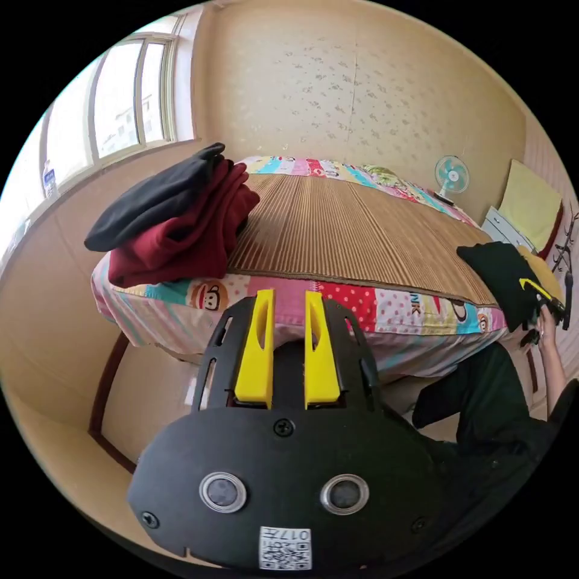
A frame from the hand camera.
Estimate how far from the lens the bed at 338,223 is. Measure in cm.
65.7

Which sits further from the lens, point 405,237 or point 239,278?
point 405,237

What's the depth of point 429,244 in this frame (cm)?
63.8

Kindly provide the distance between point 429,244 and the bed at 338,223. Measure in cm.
46.8

